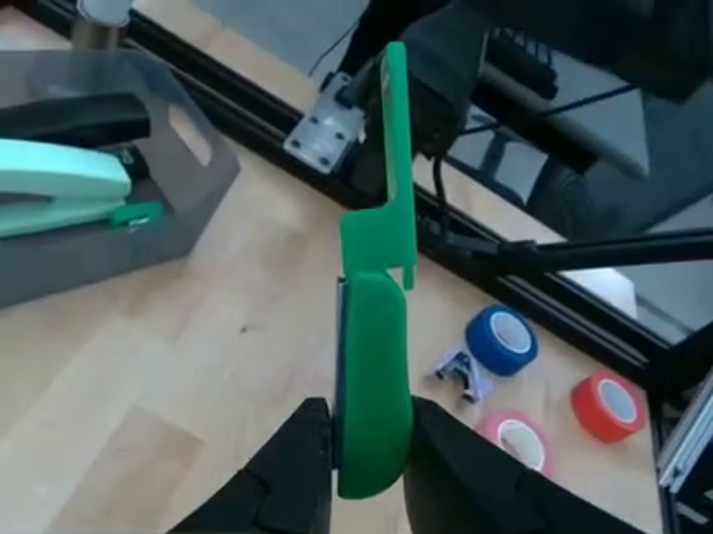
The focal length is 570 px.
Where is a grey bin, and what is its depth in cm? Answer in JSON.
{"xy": [47, 261], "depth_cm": 32.9}
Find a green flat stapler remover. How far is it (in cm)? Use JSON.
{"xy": [376, 331], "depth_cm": 9.5}
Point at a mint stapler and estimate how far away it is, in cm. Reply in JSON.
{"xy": [30, 174], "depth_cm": 33.8}
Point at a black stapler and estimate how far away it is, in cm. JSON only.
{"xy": [37, 122], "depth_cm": 35.7}
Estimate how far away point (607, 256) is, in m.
0.49
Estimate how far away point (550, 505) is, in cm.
6.6
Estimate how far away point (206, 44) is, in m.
0.60
